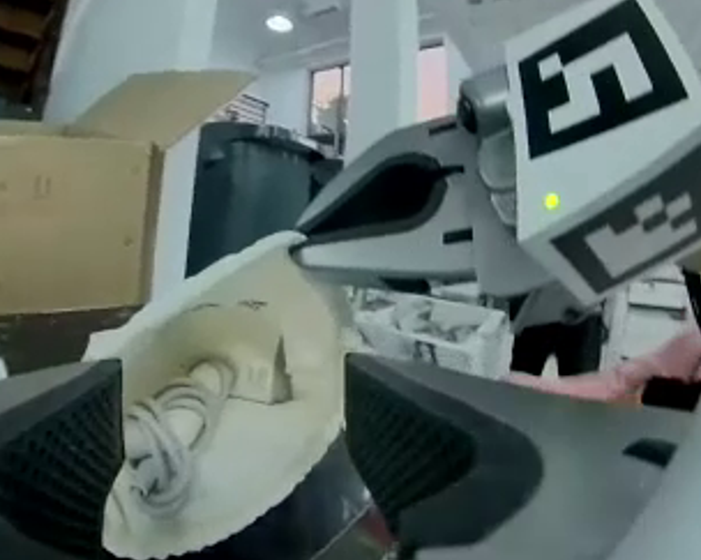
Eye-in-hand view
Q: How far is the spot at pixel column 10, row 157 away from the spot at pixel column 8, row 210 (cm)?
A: Around 7.4 centimetres
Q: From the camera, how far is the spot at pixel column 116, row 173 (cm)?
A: Around 41.6 centimetres
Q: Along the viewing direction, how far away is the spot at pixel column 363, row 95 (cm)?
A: Around 133.8 centimetres
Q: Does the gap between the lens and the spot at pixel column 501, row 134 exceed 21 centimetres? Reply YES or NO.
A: NO
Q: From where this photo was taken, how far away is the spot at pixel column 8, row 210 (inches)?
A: Around 12.0 inches
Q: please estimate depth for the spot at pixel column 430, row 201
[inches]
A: Around 6.6 inches
